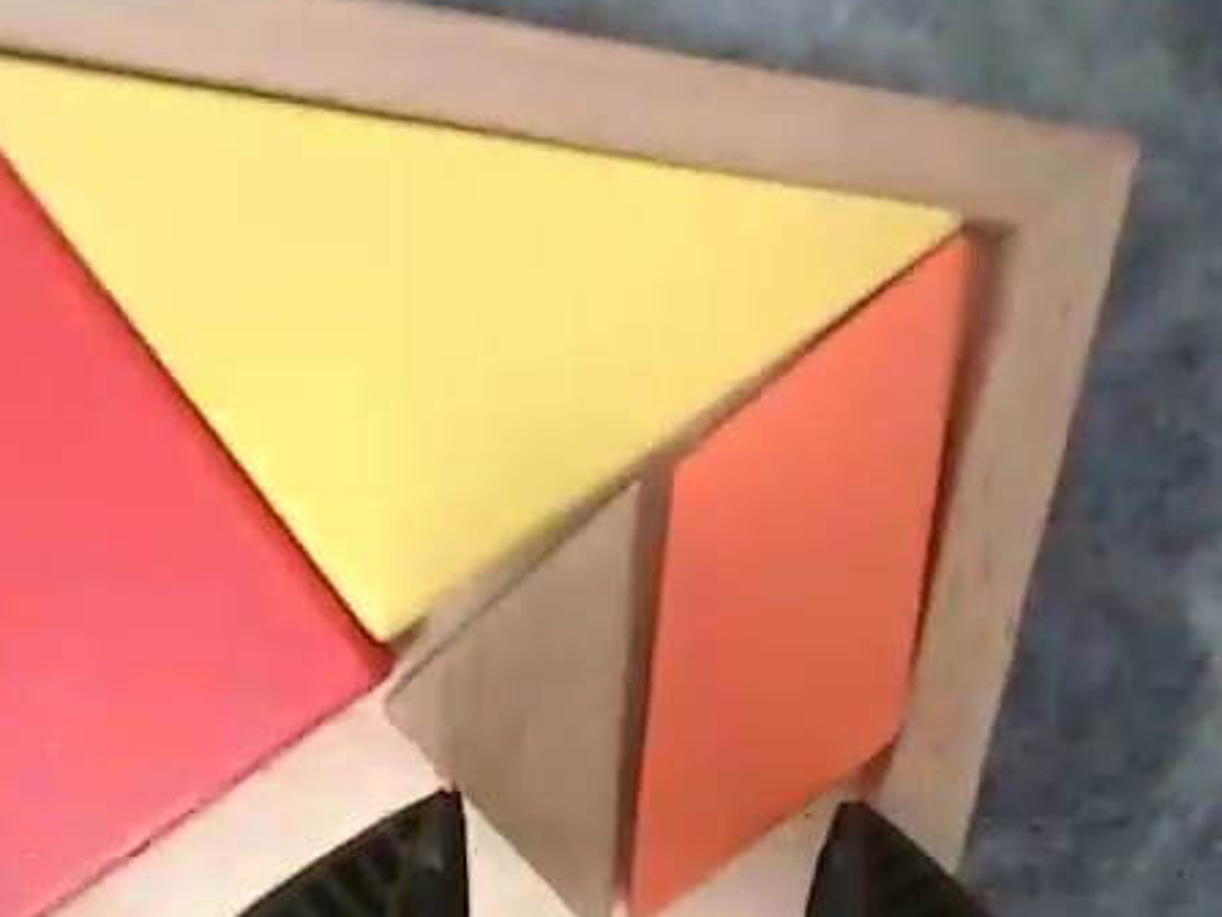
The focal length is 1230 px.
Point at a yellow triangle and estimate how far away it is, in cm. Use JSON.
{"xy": [429, 326], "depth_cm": 11.6}
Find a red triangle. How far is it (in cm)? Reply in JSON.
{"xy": [121, 631], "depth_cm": 12.3}
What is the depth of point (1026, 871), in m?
0.135
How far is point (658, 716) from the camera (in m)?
0.123
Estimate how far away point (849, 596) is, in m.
0.120
